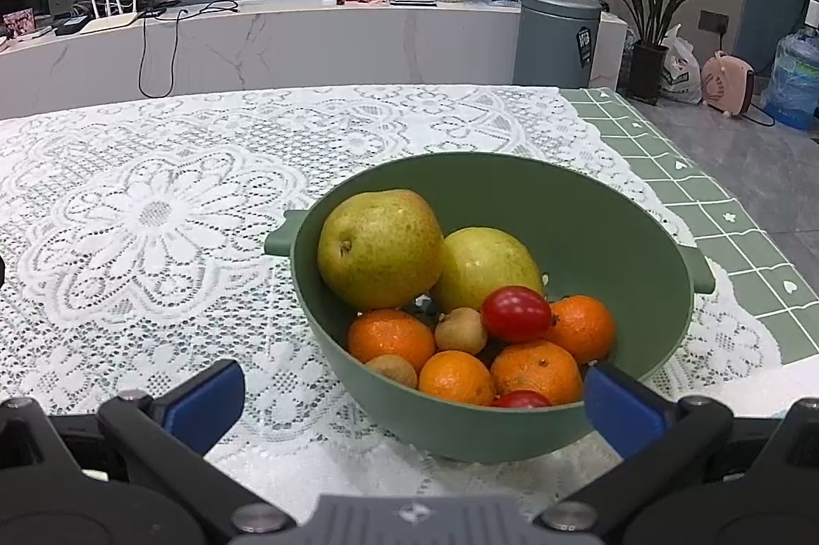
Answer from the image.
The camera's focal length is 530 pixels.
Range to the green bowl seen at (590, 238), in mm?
313 mm
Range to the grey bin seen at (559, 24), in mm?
1402 mm
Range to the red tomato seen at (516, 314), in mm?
252 mm
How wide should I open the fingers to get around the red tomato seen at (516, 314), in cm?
3.5 cm
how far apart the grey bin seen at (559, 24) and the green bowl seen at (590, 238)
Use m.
1.290 m
